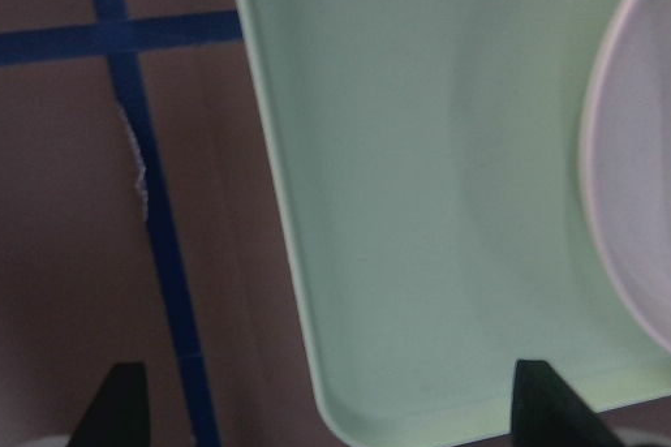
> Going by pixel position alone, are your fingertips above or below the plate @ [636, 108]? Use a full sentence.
In the photo, the fingertips are below the plate @ [636, 108].
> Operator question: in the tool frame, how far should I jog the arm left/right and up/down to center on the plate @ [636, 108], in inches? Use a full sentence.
To line the gripper up with the plate @ [636, 108] in its own frame, it should move 4.7 inches right and 2.7 inches up.
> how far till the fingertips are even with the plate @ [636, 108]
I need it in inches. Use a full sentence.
In the gripper's forward direction, the gap from the tips to the plate @ [636, 108] measures 3.4 inches.
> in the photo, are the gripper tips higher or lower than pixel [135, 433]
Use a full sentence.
In the photo, the gripper tips appear higher than pixel [135, 433].
